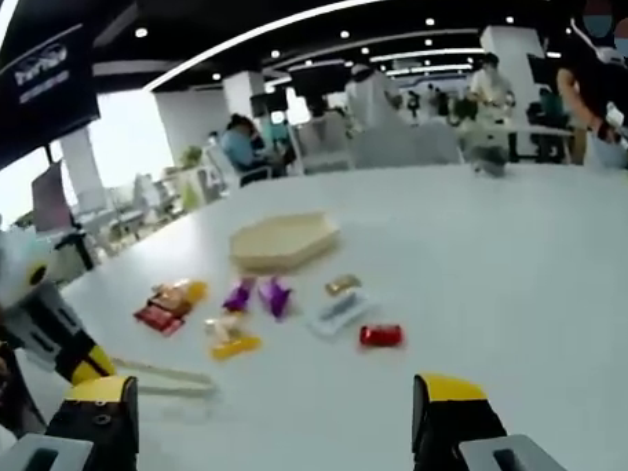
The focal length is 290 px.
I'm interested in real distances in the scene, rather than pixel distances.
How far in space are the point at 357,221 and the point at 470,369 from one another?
0.423m

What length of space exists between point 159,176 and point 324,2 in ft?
12.594

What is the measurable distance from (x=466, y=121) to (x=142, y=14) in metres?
3.973

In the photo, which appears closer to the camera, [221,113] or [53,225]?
[53,225]

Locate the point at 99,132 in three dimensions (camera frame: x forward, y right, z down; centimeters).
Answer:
(380.1, -361.8, -183.5)

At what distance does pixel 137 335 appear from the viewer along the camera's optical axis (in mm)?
332

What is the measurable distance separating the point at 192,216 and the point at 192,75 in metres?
5.849

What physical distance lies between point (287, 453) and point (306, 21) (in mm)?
5468

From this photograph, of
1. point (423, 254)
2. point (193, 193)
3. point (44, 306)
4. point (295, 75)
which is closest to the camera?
point (44, 306)

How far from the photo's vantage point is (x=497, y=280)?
1.031ft

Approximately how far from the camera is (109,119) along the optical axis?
395.4cm

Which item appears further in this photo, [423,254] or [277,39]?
[277,39]

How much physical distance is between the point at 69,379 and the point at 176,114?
6253 mm

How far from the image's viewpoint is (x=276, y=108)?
381.4cm

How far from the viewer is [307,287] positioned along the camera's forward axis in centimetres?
39.5

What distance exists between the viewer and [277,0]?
10.007 ft

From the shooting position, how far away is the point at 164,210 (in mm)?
4202

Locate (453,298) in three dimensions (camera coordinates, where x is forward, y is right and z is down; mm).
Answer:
(308, 165, 71)

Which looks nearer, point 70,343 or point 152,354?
point 70,343

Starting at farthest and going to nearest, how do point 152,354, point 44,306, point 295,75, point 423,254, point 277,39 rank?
point 277,39
point 295,75
point 423,254
point 152,354
point 44,306

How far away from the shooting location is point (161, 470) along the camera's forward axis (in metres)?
0.149

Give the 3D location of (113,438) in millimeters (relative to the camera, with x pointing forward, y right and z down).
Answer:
(48, -50, 54)

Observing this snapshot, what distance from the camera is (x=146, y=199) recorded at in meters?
3.424
